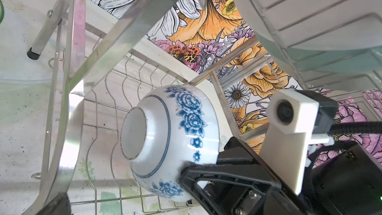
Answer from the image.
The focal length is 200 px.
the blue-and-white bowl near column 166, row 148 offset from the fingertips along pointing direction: 7.1 centimetres.
